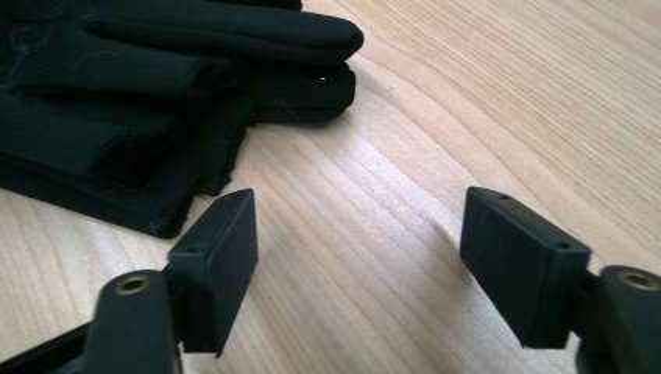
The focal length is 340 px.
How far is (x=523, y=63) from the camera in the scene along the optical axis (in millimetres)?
143

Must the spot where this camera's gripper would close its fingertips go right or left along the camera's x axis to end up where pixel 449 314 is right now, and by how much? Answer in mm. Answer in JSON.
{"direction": "right", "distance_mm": 27}

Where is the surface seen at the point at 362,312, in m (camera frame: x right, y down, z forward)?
(0.010, 0.038, 0.101)

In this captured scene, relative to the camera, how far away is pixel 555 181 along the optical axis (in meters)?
0.120

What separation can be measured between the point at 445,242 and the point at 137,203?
9.8cm

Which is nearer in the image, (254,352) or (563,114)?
(254,352)

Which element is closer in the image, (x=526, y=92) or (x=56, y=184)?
(x=56, y=184)

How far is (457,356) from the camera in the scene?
0.317 feet

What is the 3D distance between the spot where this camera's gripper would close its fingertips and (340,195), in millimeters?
8

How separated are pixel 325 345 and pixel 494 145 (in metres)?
0.092

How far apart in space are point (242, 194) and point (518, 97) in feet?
0.381

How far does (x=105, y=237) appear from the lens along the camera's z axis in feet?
0.358

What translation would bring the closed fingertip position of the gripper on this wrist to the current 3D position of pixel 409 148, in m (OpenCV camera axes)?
(0.020, -0.020, 0.012)

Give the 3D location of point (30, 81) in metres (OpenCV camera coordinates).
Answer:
(-0.085, -0.030, 0.096)

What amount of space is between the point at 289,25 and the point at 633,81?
0.142 m

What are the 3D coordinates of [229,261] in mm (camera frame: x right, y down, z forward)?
(-21, 15, 70)

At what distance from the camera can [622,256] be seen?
0.357 feet

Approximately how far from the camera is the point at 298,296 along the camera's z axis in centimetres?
10.3

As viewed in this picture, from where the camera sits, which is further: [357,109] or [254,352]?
[357,109]

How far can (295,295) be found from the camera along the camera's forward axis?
0.103m

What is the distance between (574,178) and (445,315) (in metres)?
0.070

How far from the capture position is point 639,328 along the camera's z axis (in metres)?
0.050

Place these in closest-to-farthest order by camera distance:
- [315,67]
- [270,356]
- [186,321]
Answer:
[186,321] < [270,356] < [315,67]

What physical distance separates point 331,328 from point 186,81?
0.082 metres

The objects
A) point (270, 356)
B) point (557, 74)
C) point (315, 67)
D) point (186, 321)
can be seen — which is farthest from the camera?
point (557, 74)

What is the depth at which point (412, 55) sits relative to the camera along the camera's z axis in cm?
14.4

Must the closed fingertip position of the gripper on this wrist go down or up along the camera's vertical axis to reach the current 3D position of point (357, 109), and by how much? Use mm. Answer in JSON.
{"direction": "up", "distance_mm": 36}
